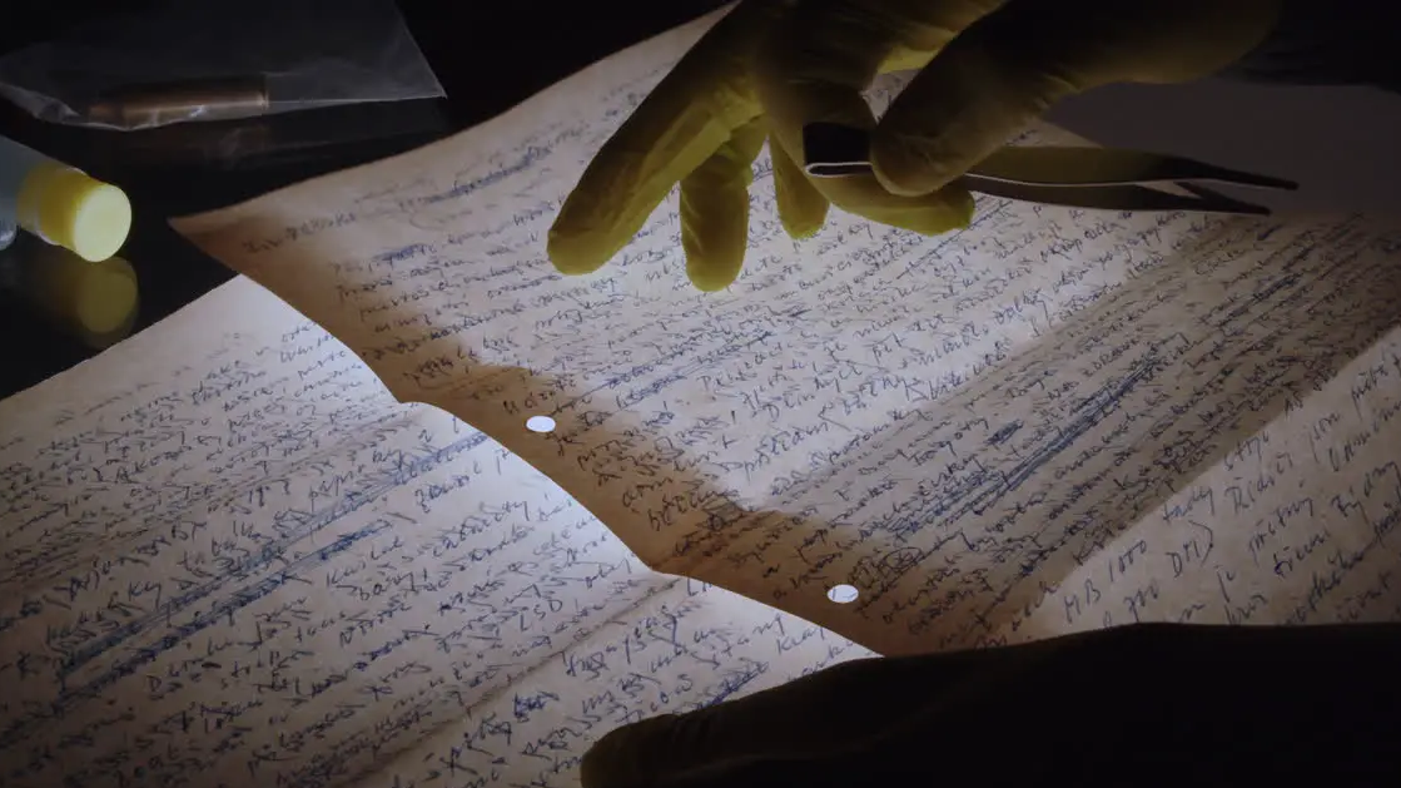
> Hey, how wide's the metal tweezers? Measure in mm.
11 mm
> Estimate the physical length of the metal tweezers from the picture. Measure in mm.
102 mm
